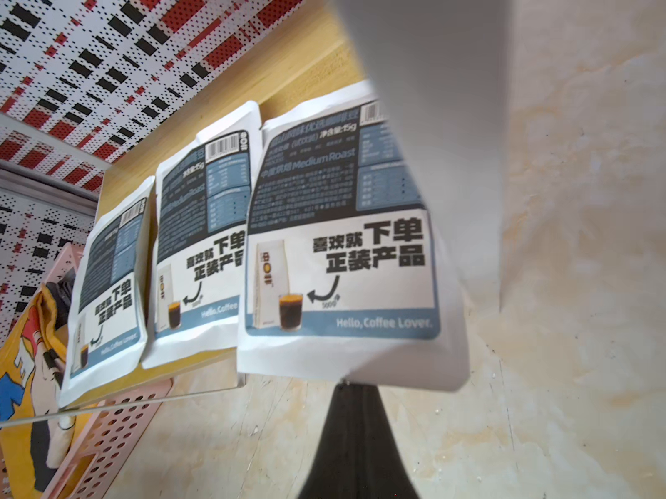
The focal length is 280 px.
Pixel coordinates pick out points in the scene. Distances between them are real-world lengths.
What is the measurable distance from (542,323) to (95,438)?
1.634 feet

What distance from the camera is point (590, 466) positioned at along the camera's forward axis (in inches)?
6.87

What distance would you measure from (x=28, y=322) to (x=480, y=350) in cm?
64.4

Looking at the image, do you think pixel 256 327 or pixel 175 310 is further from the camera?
pixel 175 310

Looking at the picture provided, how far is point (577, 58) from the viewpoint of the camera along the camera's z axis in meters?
0.243

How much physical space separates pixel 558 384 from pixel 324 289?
0.659ft

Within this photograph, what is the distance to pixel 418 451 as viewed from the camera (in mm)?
231

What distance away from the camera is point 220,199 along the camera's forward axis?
16.0 centimetres

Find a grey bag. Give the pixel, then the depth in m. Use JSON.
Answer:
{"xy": [339, 260], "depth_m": 0.113}

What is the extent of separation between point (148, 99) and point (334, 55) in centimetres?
50.7

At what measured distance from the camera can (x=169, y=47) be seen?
1.470 feet

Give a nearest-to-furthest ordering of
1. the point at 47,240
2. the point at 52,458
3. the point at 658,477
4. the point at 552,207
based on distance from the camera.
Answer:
1. the point at 658,477
2. the point at 552,207
3. the point at 52,458
4. the point at 47,240

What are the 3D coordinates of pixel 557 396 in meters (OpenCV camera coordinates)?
(0.163, 0.100, 0.192)

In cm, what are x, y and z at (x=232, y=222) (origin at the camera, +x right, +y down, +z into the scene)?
(-5.2, -1.3, 15.1)

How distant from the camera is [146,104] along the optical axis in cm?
53.1

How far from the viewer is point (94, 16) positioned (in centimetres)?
40.4

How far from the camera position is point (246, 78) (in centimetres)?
20.8

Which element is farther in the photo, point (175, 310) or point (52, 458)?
point (52, 458)
